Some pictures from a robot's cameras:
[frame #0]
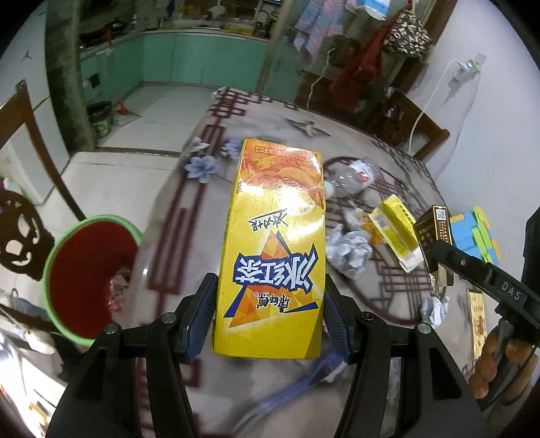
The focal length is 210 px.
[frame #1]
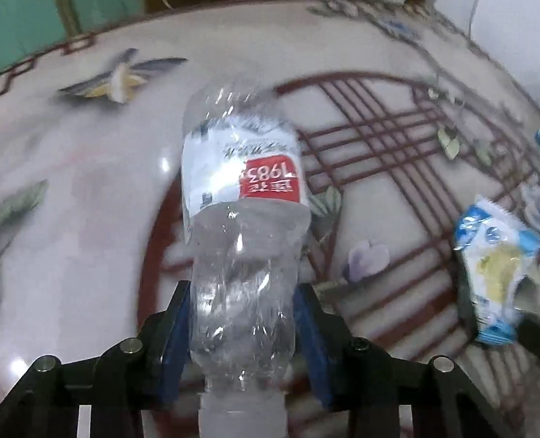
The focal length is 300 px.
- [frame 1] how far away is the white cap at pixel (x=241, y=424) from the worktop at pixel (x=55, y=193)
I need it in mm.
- 188 mm.
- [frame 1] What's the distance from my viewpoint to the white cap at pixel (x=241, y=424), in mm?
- 82 mm.
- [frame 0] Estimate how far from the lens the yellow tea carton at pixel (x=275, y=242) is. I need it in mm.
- 106 mm.
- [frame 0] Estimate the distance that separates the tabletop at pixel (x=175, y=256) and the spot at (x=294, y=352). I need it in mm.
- 201 mm.
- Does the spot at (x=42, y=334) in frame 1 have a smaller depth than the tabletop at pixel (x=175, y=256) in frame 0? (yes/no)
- Yes.
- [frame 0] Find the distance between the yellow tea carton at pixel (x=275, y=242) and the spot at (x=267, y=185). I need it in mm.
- 34 mm.
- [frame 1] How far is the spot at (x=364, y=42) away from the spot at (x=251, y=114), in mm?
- 274 mm.
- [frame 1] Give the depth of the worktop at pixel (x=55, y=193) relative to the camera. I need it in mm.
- 169 mm.
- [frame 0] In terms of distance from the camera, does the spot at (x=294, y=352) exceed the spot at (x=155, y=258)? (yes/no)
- No.
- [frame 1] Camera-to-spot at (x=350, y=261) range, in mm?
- 171 mm.
